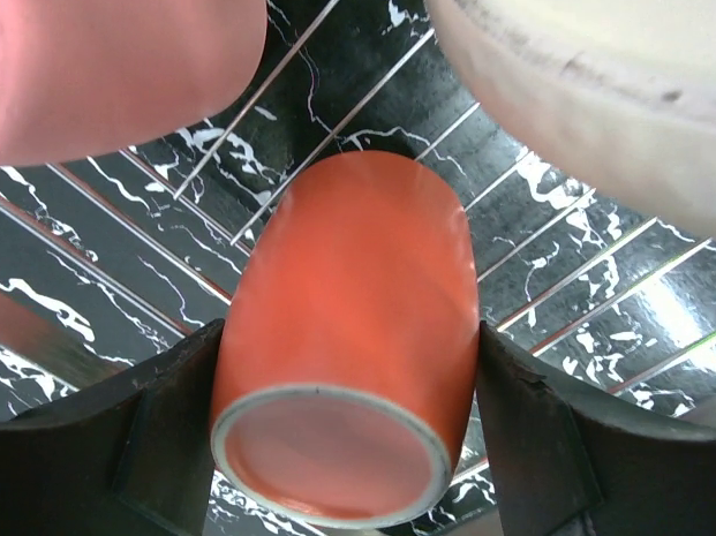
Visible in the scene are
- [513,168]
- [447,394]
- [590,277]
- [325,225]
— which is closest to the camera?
[447,394]

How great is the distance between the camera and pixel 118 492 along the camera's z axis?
0.231ft

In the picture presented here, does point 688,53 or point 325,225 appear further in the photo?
point 325,225

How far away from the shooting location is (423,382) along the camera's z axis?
9.7 centimetres

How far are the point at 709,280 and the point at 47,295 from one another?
355 mm

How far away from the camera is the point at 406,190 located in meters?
0.139

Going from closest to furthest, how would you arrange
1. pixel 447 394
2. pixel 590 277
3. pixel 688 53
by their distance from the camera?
pixel 688 53
pixel 447 394
pixel 590 277

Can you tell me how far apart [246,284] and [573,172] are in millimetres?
85

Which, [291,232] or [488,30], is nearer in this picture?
[488,30]

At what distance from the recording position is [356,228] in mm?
120

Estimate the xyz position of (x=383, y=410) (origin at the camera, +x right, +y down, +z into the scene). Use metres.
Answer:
(0.005, 0.029, 0.090)

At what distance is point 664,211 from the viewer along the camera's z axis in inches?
2.31

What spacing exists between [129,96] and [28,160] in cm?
2.3

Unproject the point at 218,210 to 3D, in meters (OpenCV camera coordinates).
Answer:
(-0.068, -0.028, 0.221)

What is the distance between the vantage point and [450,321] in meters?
0.113

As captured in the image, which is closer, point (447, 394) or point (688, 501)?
point (688, 501)

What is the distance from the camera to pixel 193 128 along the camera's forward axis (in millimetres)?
203

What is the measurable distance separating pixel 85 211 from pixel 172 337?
0.269 feet

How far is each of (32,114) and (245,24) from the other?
0.080 meters

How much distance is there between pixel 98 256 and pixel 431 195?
0.609 feet

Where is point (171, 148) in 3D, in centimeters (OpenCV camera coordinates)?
(-8.6, -5.5, 20.8)

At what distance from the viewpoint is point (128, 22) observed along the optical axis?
0.272ft

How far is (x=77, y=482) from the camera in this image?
0.061 m
